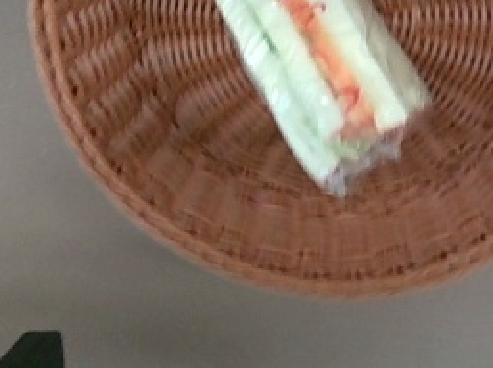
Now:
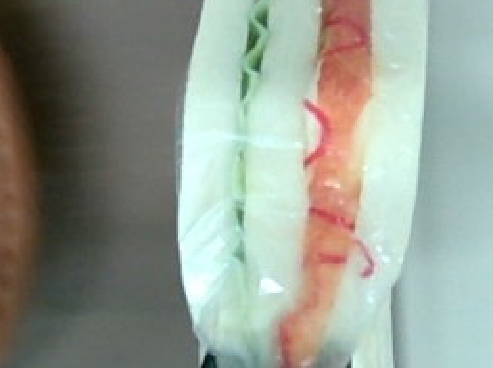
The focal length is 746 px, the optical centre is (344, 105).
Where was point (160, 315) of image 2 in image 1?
out of view
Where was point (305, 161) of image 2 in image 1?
out of view
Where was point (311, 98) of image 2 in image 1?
out of view
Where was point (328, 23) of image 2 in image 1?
out of view
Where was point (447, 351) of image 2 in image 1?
out of view
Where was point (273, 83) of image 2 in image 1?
out of view
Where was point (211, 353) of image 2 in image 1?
on the gripper
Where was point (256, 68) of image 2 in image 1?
out of view
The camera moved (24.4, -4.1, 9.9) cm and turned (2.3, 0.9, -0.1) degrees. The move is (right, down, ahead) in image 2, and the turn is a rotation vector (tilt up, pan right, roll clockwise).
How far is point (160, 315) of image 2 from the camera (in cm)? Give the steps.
Match in image 1: out of view, so can't triangulate
Estimated depth ≈ 33.1 cm
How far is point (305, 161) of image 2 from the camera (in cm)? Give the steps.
Match in image 1: out of view, so can't triangulate
Estimated depth ≈ 13.7 cm
